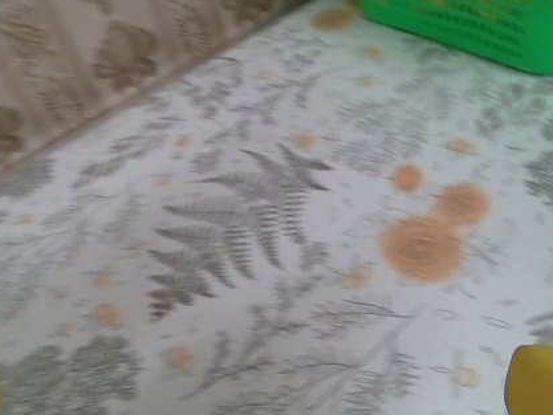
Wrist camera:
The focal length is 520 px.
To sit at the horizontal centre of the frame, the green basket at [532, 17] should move left.
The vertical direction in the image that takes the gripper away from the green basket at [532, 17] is down.
